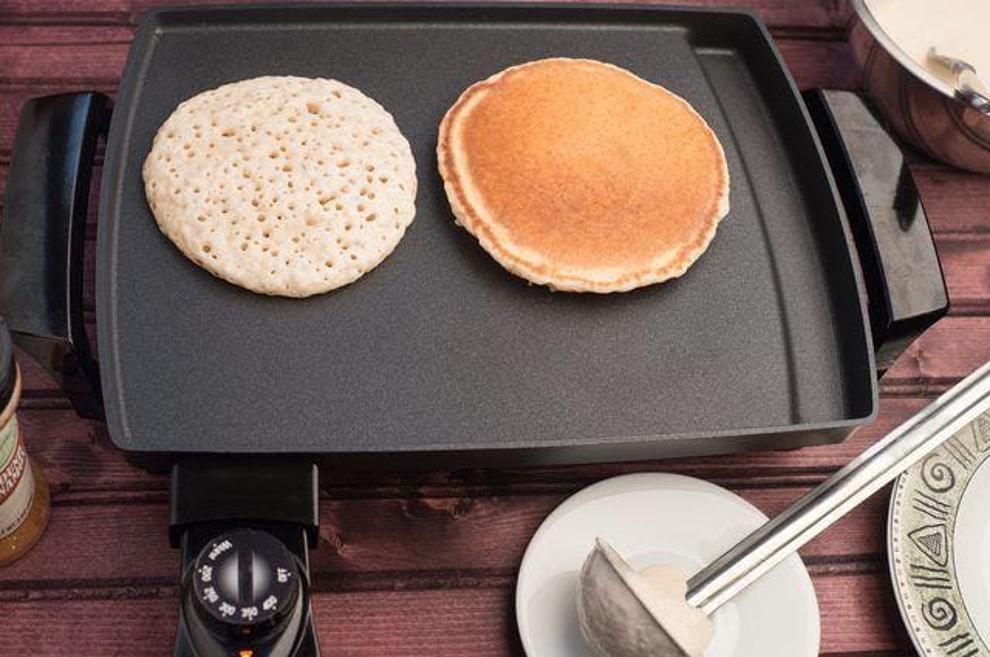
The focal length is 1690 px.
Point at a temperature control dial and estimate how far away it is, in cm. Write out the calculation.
Pixel: (245, 578)
Endpoints: (191, 574), (299, 585)
Apparent size = sqrt((299 - 191)^2 + (585 - 574)^2) = 109 px
Physical size: about 4.2 cm
Distance from the camera = focal length * physical size / apparent size = 1690 * 4.2 / 109 = 65.1 cm
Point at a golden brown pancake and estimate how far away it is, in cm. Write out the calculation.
Pixel: (582, 177)
Endpoints: (440, 133), (724, 214)
Apparent size = sqrt((724 - 440)^2 + (214 - 133)^2) = 295 px
Physical size: about 14.1 cm
Distance from the camera = focal length * physical size / apparent size = 1690 * 14.1 / 295 = 80.8 cm
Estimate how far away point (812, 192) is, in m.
0.83
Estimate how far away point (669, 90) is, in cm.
85.5
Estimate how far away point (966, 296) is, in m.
0.88
